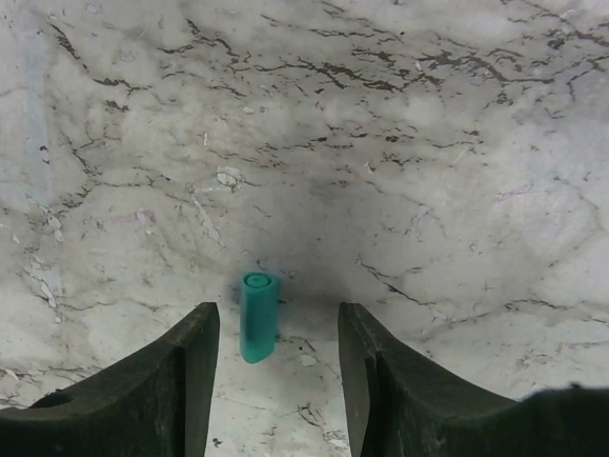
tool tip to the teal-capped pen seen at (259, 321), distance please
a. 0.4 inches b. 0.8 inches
a
